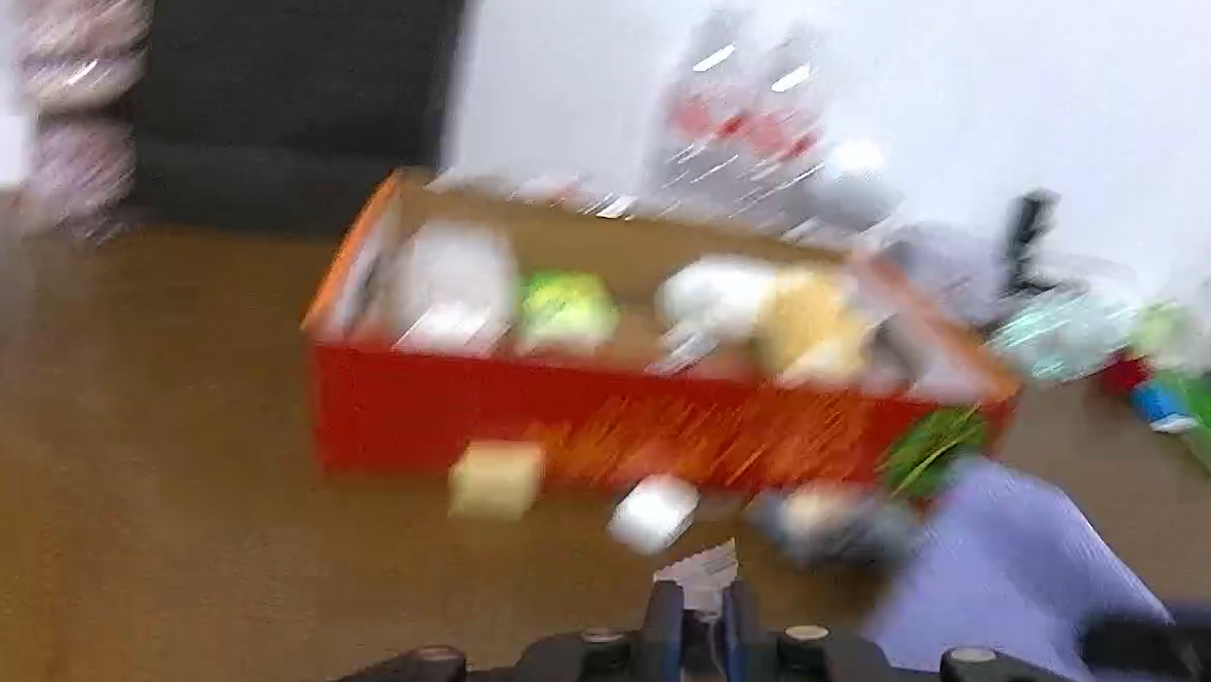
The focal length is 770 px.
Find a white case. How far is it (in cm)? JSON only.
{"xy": [655, 516], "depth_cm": 31.3}
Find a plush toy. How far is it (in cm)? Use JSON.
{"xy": [773, 313], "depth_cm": 46.1}
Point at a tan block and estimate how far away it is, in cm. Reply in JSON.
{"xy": [496, 480], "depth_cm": 29.3}
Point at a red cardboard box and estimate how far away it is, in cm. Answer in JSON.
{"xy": [609, 421], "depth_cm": 30.4}
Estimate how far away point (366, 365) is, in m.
0.27
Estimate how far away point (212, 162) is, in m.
0.44
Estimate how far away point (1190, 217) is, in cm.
75.9
